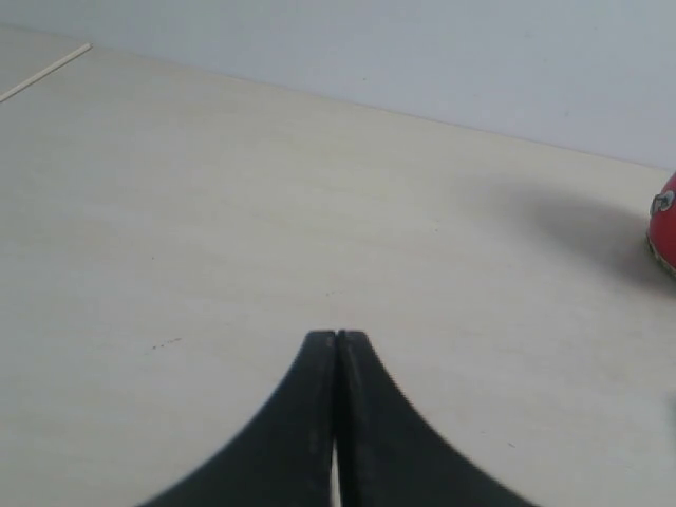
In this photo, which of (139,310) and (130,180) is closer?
(139,310)

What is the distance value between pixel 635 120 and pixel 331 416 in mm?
680

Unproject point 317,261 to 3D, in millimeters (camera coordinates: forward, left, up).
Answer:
(403, 15, -25)

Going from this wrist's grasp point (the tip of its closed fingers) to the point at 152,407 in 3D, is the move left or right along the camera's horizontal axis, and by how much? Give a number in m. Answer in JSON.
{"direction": "left", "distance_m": 0.101}

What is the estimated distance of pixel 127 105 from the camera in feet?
1.81

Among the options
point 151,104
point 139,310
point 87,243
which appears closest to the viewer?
point 139,310

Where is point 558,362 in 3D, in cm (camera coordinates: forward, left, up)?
(36.2, -15.3, -9.2)

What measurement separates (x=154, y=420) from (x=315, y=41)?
1.576 ft

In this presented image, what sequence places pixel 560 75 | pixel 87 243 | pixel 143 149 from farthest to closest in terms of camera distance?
pixel 560 75 > pixel 143 149 > pixel 87 243

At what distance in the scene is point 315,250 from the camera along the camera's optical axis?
0.41 metres

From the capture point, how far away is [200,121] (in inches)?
21.64

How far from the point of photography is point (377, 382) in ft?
0.30

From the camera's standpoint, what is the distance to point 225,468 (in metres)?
0.07

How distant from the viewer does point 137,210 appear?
1.362 ft

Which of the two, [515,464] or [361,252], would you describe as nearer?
[515,464]

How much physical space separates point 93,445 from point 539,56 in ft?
1.91

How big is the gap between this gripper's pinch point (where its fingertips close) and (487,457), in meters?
0.22

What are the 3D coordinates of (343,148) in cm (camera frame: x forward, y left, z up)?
(56.0, -0.8, 8.8)

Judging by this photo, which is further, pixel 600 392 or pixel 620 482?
pixel 600 392

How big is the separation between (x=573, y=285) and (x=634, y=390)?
101mm

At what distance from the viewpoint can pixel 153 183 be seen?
448mm

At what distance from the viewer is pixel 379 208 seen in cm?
47.7

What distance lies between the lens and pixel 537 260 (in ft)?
1.49

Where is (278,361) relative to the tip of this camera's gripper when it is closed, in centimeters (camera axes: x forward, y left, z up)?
(20.3, 3.8, -5.0)

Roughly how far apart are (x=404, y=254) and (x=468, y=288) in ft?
0.19

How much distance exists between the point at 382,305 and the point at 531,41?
394mm

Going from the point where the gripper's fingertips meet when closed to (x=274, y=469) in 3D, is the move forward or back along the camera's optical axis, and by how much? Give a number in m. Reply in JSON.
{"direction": "back", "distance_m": 0.054}
